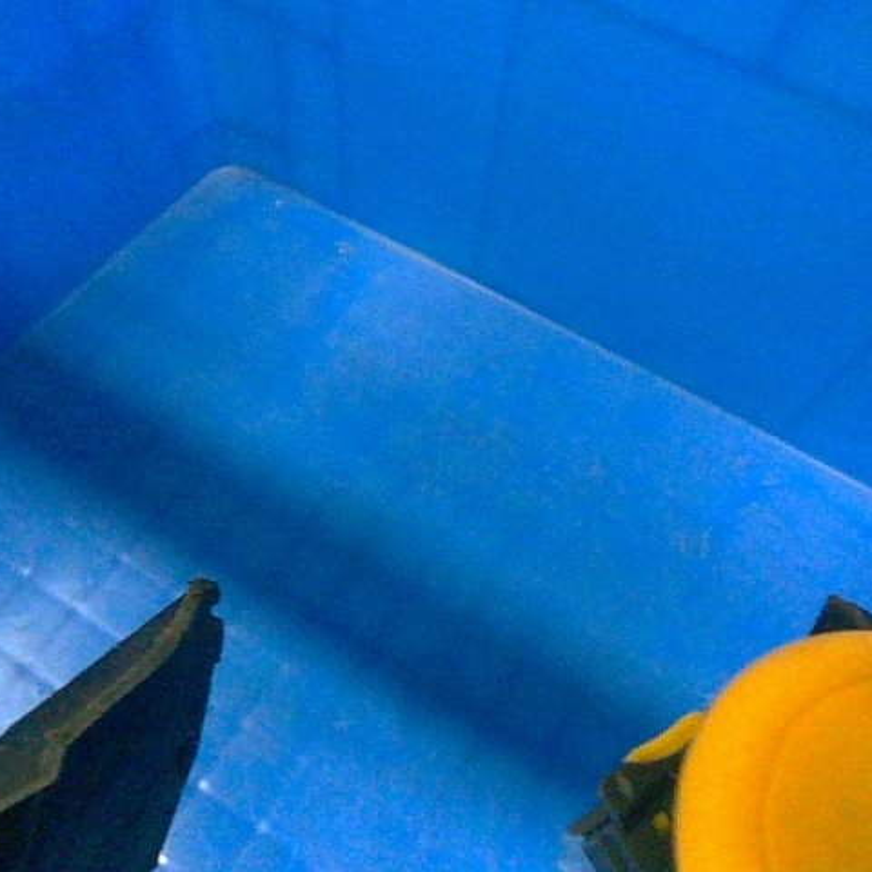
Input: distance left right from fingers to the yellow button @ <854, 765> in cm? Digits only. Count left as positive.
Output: -2.8
